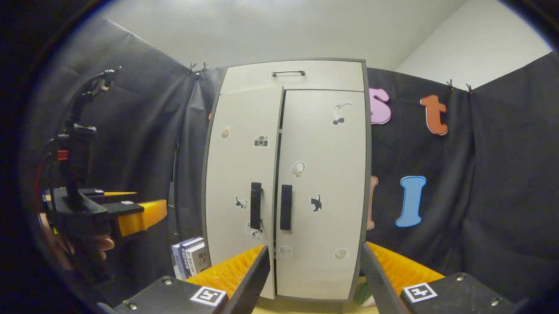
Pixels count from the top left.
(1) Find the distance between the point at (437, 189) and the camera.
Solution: 74.3 cm.
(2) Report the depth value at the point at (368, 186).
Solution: 48.1 cm.
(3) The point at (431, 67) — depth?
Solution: 132.5 cm.
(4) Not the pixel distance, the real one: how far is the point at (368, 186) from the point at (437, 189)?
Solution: 65.9 cm.
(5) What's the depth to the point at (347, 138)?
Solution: 51.3 cm.
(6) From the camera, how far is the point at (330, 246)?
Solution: 46.6 cm.
